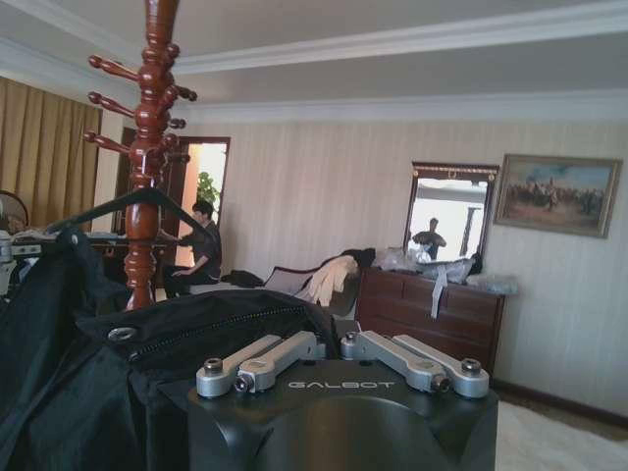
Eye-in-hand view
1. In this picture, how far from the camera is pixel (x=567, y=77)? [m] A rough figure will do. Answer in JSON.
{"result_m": 2.82}
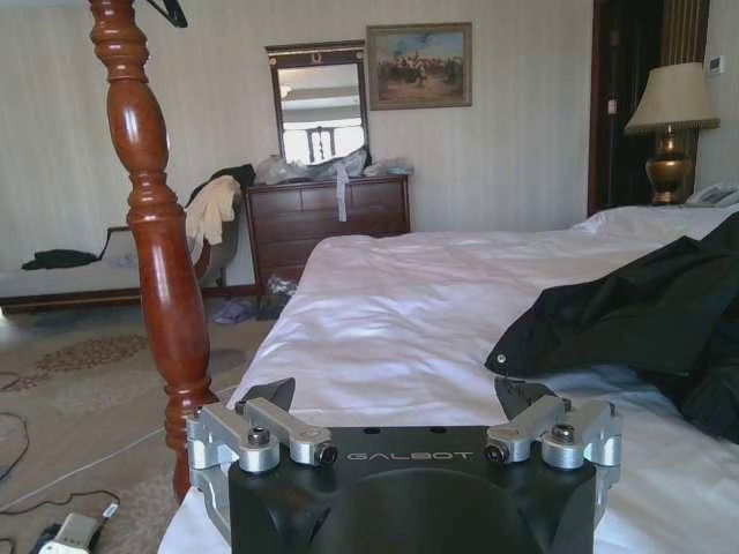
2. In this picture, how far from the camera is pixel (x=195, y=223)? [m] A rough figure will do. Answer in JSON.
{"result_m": 2.97}
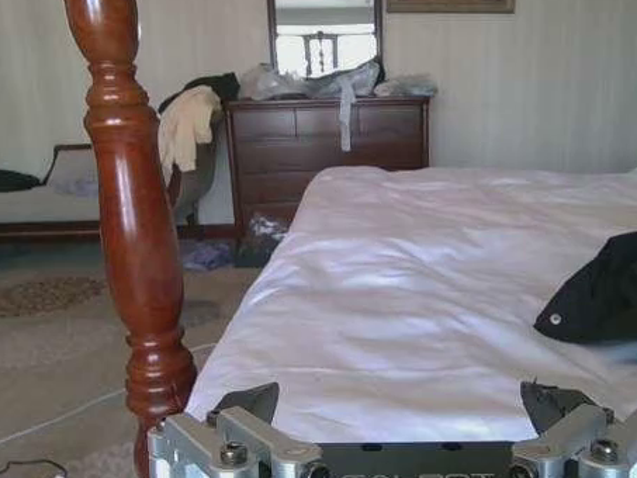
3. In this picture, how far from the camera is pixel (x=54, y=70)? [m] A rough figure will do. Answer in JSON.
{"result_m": 3.75}
